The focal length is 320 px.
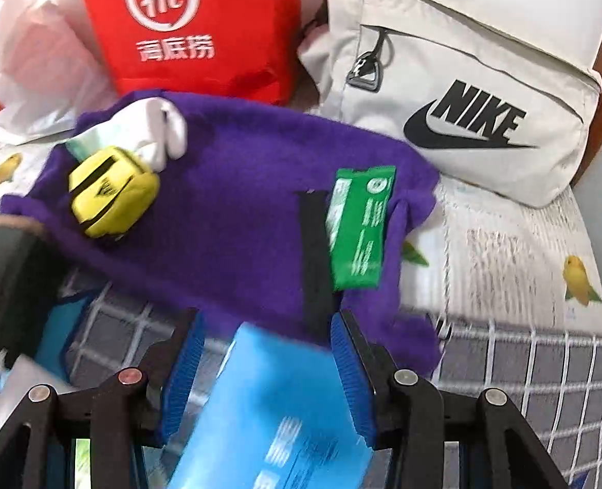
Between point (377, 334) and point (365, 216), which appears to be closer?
point (377, 334)

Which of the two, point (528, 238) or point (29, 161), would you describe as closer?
point (528, 238)

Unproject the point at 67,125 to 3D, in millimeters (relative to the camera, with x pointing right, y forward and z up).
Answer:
(-305, 313, 158)

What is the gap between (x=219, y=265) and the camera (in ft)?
0.762

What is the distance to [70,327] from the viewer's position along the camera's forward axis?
0.650 feet

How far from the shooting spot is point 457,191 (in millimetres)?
292

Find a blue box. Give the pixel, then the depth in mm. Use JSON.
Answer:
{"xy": [261, 446], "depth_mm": 123}

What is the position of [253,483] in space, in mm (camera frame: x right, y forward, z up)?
(-18, 113, -109)

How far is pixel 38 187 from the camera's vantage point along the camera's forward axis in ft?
0.747

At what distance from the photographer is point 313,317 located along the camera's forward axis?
0.682ft

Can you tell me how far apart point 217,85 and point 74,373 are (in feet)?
1.022

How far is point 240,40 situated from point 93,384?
12.88 inches

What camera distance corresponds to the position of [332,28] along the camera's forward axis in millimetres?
259

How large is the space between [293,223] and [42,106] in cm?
35.4

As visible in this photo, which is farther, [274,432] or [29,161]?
[29,161]

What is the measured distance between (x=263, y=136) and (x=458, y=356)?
26.4 centimetres

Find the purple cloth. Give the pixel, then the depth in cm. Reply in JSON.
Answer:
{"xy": [231, 215], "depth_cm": 25.8}

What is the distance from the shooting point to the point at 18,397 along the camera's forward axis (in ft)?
0.375

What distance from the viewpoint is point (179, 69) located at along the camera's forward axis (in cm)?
29.2
